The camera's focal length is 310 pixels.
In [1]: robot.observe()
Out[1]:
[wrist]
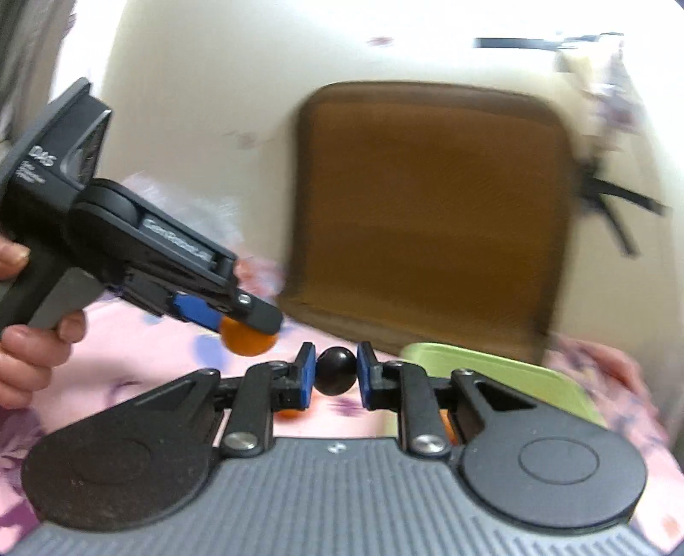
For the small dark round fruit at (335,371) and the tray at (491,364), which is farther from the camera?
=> the tray
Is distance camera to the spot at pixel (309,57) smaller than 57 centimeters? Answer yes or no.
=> yes
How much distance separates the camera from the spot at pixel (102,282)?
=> around 12.6 centimeters
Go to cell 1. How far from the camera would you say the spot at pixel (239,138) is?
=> around 47.7 centimeters
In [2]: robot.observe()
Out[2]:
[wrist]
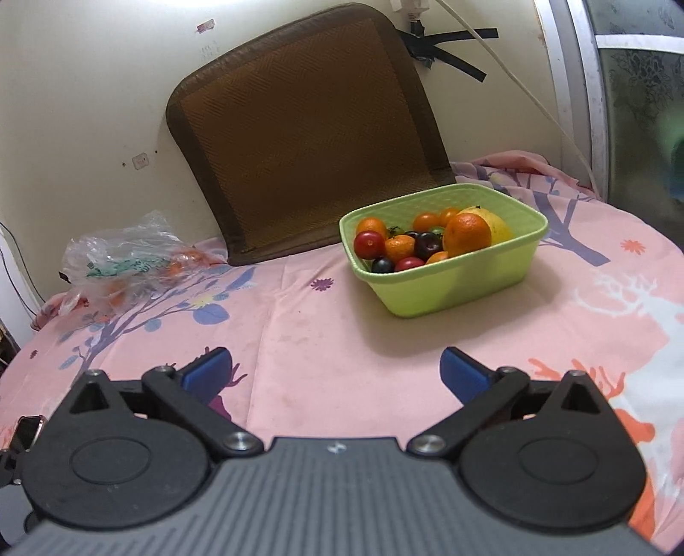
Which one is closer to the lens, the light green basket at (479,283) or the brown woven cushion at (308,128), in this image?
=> the light green basket
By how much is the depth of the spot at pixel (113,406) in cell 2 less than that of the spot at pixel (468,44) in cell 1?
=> 25.5 centimeters
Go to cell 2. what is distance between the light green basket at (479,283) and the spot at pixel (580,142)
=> around 44.6 centimeters
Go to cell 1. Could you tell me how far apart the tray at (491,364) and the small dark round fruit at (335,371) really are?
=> around 20.2 centimeters
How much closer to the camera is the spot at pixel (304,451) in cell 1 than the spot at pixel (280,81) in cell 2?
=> 34.9 centimeters
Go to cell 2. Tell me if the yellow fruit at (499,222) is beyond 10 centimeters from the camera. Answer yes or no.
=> yes
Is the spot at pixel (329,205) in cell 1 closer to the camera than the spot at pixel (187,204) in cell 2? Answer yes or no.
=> yes
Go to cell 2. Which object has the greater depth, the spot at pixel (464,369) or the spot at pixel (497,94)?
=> the spot at pixel (497,94)
